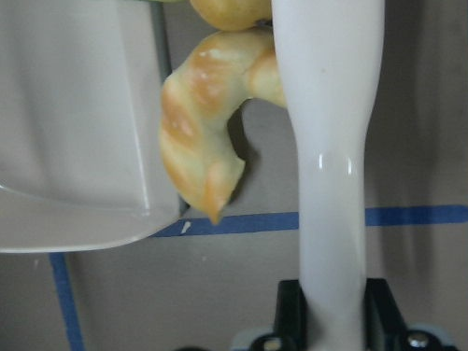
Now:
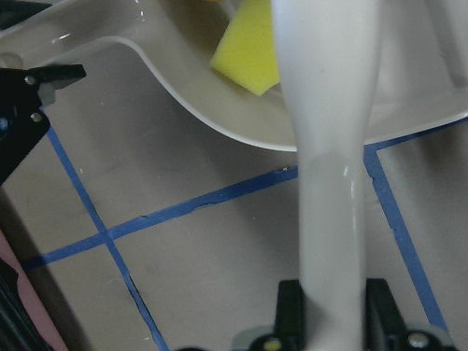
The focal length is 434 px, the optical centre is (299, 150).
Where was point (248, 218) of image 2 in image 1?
out of view
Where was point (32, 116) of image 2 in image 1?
moved
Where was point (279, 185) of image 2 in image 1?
out of view
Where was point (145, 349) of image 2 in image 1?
out of view
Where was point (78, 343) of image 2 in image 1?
out of view
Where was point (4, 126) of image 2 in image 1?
out of view
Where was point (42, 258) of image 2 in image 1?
out of view
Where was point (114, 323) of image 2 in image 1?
out of view
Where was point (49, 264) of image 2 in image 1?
out of view
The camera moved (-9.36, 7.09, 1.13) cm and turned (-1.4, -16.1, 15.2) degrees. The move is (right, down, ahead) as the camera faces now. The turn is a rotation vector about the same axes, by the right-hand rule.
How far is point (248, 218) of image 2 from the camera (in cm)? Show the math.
Same point in image 1: out of view, so can't triangulate
Depth by eye: about 31.2 cm
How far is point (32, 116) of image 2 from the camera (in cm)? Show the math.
Same point in image 1: it moved, so can't triangulate
Depth by eye: about 20.0 cm
